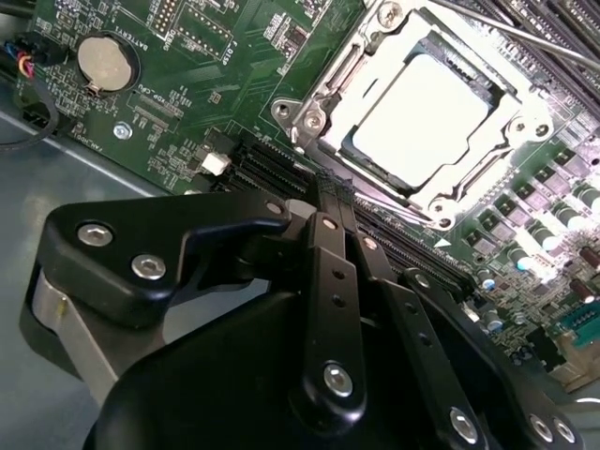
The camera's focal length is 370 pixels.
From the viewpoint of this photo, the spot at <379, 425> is 6.6 cm away.
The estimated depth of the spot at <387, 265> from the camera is 11.6 cm.
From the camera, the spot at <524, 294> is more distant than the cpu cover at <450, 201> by 3.6 cm.
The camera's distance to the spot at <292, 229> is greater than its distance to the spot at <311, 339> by 4.8 cm.
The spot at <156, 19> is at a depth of 13.7 cm.
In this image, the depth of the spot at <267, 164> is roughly 16.3 cm.
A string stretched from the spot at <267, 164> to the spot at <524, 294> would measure 15.8 cm.
